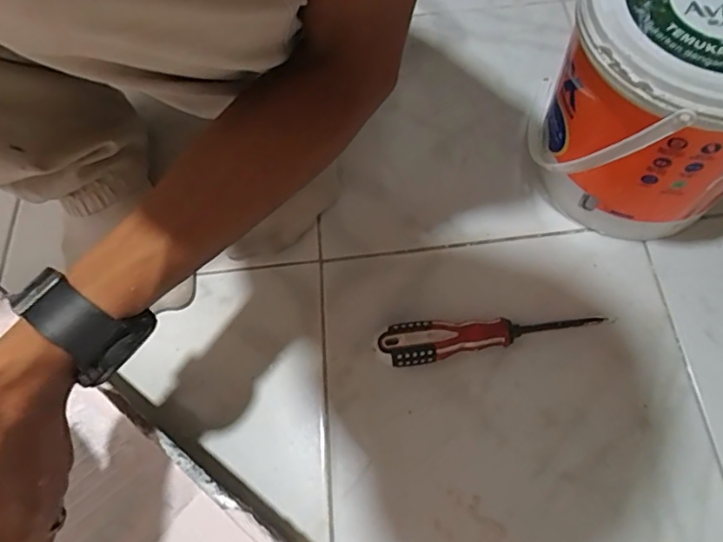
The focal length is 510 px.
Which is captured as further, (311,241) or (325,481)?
(311,241)

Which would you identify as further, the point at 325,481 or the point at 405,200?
the point at 405,200

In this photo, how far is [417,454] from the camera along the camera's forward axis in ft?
1.344

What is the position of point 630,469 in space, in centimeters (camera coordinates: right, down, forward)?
(20.7, 15.2, 38.5)

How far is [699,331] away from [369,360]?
0.922ft

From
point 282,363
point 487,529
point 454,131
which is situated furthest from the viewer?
point 454,131

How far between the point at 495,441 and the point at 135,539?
0.892ft

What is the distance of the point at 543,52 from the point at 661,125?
0.272 m

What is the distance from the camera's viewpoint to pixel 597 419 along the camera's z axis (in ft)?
1.305

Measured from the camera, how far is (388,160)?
0.510 meters

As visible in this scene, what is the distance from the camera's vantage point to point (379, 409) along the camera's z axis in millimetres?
427

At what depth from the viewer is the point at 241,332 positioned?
0.468 meters

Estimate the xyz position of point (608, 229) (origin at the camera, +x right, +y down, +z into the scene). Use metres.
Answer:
(0.227, -0.038, 0.445)

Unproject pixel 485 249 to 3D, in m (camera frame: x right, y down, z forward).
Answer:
(0.116, -0.020, 0.465)

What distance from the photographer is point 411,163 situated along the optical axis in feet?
1.658

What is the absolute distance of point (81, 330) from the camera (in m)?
0.273

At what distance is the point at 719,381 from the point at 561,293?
0.143 metres

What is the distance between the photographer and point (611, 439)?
1.286 ft

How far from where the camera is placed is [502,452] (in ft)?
1.319

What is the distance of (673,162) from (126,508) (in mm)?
465

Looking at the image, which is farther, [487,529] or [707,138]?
[487,529]

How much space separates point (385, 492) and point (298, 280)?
0.193 metres

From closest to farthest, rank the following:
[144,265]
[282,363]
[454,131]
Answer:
[144,265] < [282,363] < [454,131]
